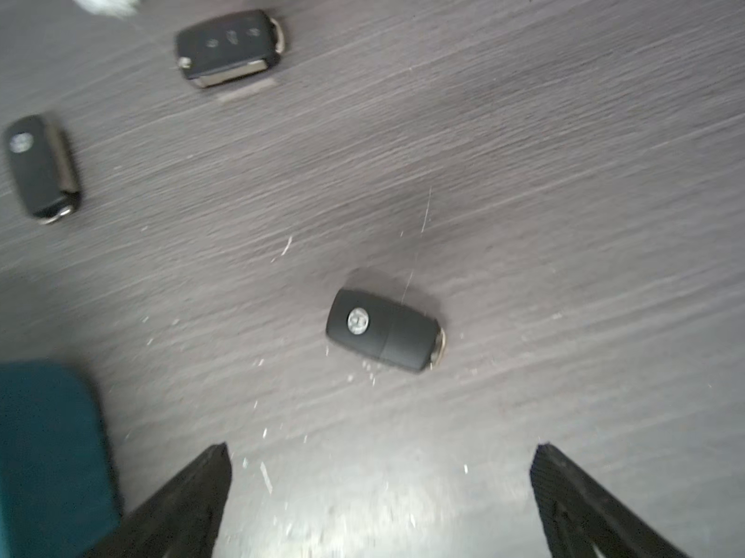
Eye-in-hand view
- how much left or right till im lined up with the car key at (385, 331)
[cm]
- left 0.4 cm
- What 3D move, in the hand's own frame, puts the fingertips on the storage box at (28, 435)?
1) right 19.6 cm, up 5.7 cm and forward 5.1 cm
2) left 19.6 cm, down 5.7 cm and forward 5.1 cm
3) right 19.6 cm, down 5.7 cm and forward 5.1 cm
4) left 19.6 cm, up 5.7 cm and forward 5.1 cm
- 2
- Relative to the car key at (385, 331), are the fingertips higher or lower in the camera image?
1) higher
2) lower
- 2
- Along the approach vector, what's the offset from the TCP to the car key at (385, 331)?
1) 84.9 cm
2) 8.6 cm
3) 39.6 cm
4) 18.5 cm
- 2
